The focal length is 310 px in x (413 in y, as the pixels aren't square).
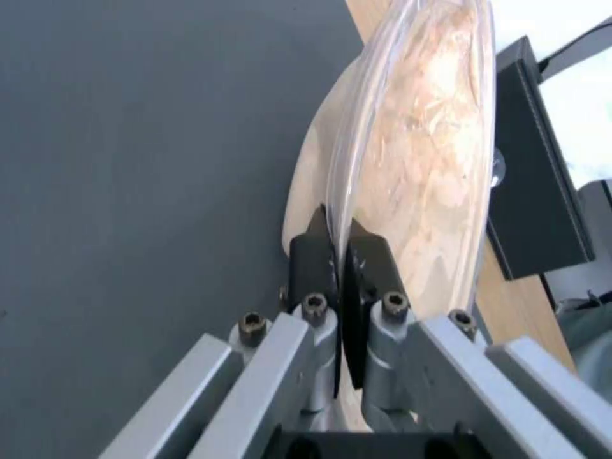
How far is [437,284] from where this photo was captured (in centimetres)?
18.5

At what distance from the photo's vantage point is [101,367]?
109 millimetres

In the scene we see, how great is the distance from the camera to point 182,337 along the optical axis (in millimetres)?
129

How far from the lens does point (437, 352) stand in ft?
0.247

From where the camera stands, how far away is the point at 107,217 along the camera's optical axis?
0.119 m

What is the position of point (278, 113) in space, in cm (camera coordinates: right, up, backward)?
(-1.6, 5.6, -19.5)

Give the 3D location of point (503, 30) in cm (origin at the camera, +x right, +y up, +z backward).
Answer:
(28.9, 22.1, -44.8)

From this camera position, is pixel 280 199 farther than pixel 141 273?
Yes

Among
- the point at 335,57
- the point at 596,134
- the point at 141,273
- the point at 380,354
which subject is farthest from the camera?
the point at 596,134

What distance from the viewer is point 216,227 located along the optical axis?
149 mm

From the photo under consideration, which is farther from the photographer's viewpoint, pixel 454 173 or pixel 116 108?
pixel 454 173

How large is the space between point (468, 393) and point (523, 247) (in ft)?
1.308

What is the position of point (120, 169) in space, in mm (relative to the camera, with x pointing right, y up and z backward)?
(-75, 19, -126)

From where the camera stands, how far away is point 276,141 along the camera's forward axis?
18.9 cm

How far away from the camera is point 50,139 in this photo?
11.2 cm

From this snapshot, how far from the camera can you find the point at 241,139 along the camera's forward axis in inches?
6.71

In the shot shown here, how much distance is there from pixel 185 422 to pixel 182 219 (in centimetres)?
8.6

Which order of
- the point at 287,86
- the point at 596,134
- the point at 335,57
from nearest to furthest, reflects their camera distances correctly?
the point at 287,86
the point at 335,57
the point at 596,134

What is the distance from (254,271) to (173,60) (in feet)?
0.288

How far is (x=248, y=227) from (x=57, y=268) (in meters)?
0.080

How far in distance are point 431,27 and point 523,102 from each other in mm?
238

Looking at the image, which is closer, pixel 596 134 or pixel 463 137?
pixel 463 137
